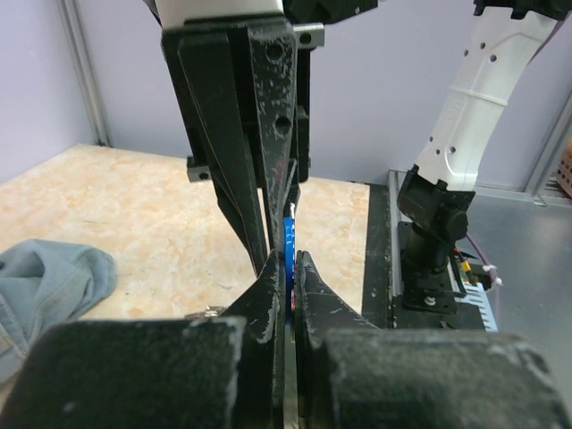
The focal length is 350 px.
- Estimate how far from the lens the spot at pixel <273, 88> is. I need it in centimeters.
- ~15.8 centimeters
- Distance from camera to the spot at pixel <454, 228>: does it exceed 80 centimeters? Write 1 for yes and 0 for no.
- 0
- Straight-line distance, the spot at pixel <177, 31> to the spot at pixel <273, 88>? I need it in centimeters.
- ~4.8 centimeters
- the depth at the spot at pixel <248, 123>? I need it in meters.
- ~0.166 meters
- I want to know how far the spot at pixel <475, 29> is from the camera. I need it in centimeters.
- ~37.1 centimeters
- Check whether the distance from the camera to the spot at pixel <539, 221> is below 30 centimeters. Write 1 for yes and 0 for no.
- 0
